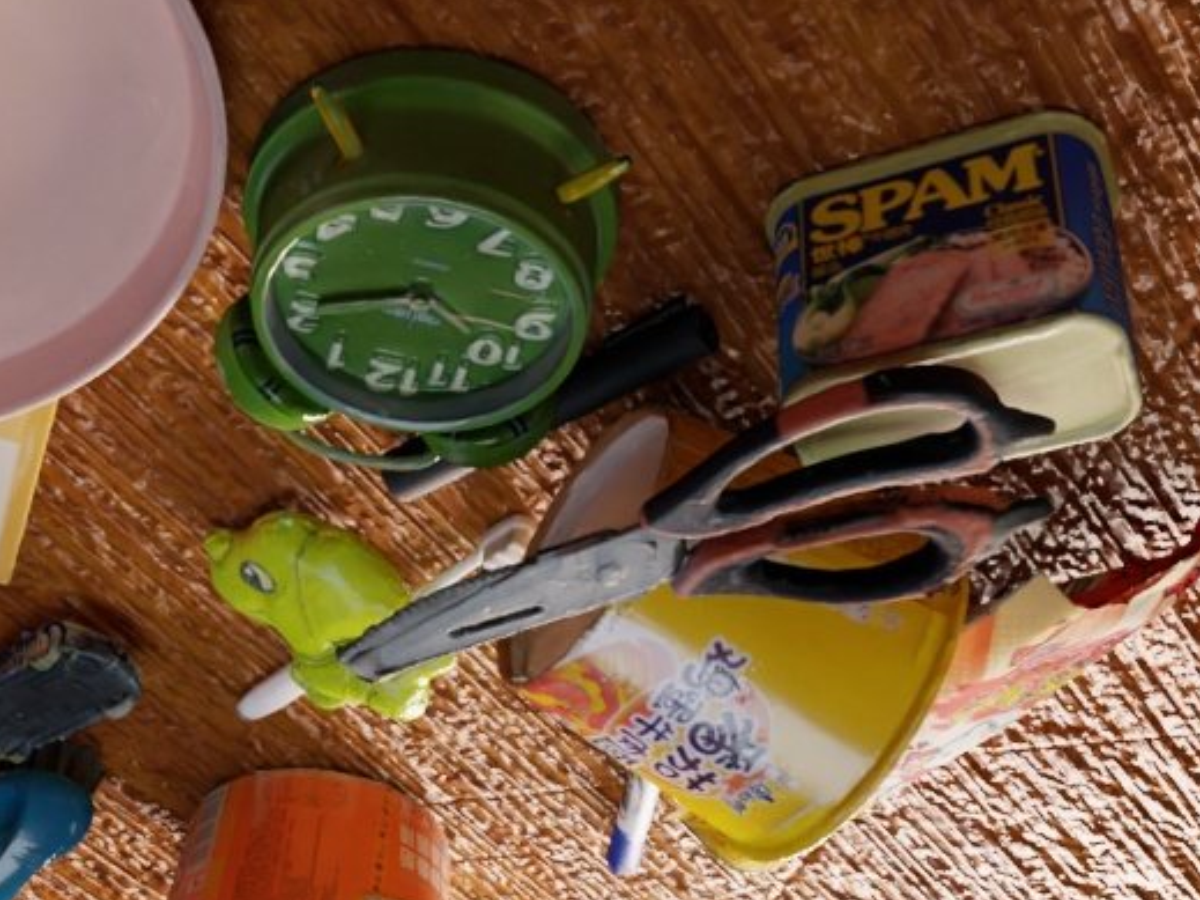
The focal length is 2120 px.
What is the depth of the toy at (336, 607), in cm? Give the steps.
Edge pixels: (274, 510), (407, 721)
Real size ≈ 9.5 cm
Size in the image = √((407 − 274)² + (721 − 510)²) = 249 px
Depth = focal length × real size / size in the image = 2120 × 9.5 / 249 = 80.9 cm
